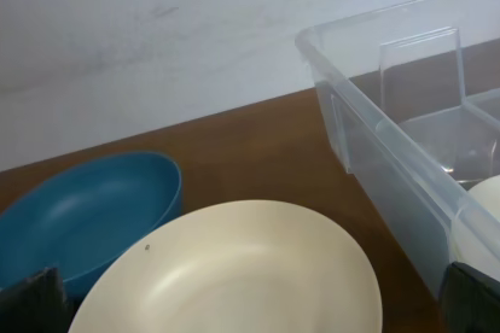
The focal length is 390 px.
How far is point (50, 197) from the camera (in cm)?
44.7
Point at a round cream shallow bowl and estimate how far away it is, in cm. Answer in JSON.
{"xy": [244, 287], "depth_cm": 31.3}
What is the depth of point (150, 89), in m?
0.591
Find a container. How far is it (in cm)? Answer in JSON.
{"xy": [475, 72], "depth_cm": 46.3}
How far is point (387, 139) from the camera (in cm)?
20.4
